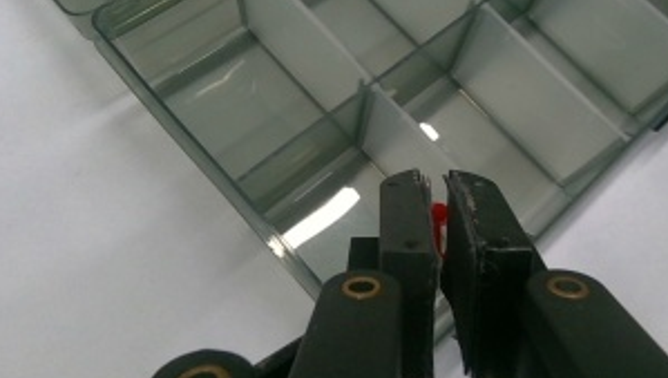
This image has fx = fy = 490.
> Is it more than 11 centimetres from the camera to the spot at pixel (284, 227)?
yep
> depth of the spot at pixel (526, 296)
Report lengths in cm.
about 7.0 centimetres
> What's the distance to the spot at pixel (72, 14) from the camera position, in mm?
about 176 millimetres
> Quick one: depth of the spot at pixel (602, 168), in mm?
about 141 millimetres
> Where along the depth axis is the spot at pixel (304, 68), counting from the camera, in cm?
about 17.3 centimetres
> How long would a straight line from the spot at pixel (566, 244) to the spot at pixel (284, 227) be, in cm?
about 10.3 centimetres
